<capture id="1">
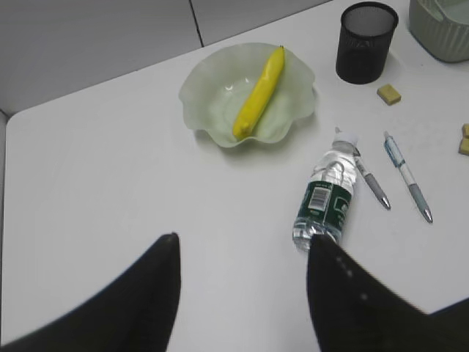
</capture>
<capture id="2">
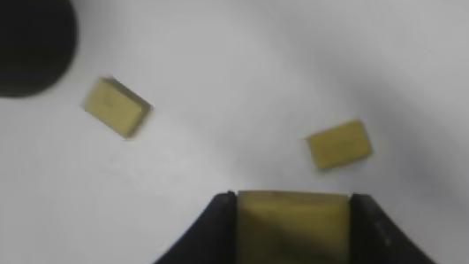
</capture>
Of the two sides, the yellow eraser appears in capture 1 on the right.
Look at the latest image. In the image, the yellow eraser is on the left.
